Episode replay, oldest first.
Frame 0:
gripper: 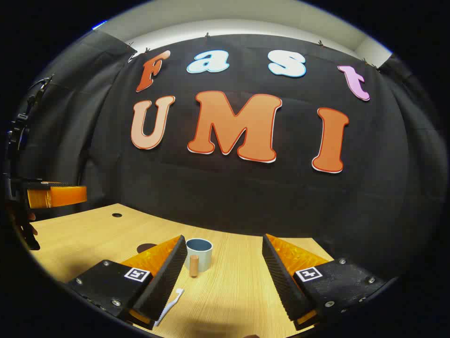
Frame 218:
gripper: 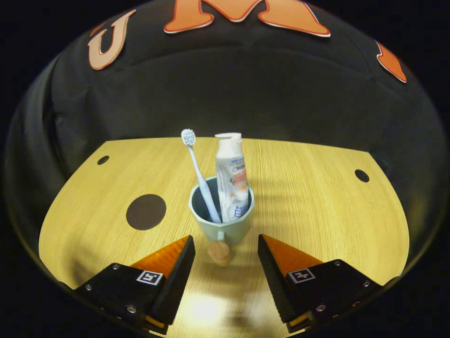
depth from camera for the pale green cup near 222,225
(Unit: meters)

0.146 m

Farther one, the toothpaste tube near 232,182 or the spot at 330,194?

the spot at 330,194

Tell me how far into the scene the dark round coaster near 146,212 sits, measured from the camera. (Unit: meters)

0.269 m

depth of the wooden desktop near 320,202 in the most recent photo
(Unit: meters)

0.268 m

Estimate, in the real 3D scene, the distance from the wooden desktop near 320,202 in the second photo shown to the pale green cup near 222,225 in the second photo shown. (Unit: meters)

0.243 m

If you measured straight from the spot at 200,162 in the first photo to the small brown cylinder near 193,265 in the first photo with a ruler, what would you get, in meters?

0.447 m

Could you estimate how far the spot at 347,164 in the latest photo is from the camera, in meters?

0.345 m

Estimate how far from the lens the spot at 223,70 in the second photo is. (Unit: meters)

0.273 m

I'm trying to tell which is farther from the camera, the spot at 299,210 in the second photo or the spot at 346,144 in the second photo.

the spot at 346,144 in the second photo

